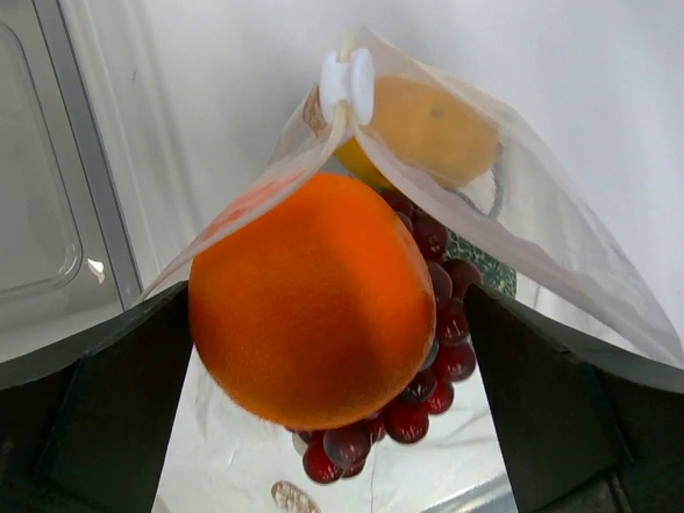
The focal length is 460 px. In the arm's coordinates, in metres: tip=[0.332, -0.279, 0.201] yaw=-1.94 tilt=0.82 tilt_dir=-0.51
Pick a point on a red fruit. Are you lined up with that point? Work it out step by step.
Red fruit: at (322, 471)
Spot straight below the gripper: (335, 296)
Error right in the image ≈ 0.002 m
Error up in the image ≈ -0.090 m
Image right, in the arm's axes = (cos(yaw), sin(yaw)) = (cos(-1.94), sin(-1.94)) = (-0.361, -0.933)
Image up, in the arm's axes = (-sin(yaw), cos(yaw)) = (0.933, -0.361)
Move = error right × image right + error up × image up = 0.002 × (-0.361, -0.933) + (-0.090) × (0.933, -0.361) = (-0.085, 0.031) m
New position = tip + move = (0.332, -0.279) + (-0.085, 0.031) = (0.247, -0.248) m
Length of the move = √((-0.085)² + 0.031²) = 0.090 m
Lined up (within 0.02 m)? 0.090 ≥ 0.02, so no
